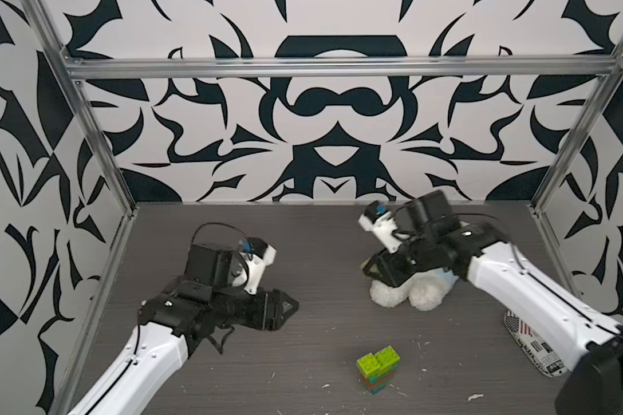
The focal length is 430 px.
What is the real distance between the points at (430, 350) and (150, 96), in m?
0.87
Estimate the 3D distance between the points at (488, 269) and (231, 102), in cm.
73.8
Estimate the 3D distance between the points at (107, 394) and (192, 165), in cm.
82.1
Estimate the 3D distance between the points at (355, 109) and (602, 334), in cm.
75.9
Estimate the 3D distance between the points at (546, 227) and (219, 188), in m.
0.94
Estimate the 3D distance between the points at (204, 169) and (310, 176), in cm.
28.9
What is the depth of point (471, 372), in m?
0.92
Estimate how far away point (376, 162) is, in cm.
117.4
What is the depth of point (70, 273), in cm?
100.2
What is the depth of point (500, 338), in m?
0.97
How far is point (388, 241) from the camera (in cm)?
75.7
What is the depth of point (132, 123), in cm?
107.1
